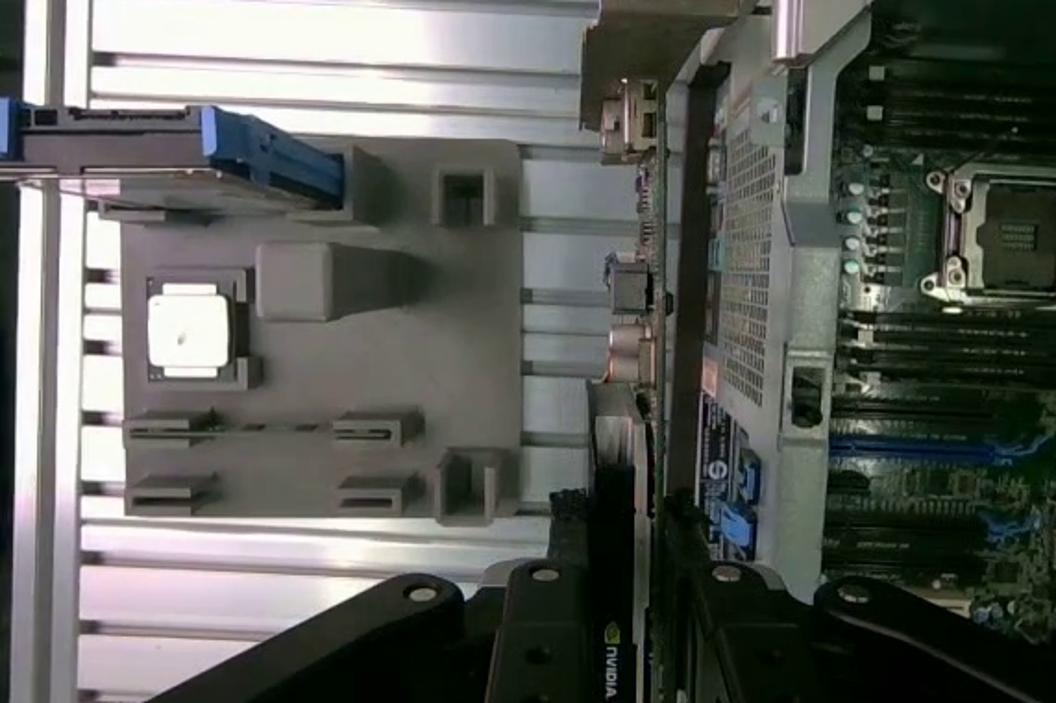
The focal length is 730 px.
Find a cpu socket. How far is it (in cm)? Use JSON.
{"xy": [1021, 235], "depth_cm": 38.3}
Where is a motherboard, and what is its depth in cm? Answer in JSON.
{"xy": [1005, 485], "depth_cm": 39.0}
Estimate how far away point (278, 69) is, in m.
0.400
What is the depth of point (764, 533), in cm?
25.0
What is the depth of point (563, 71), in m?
0.401
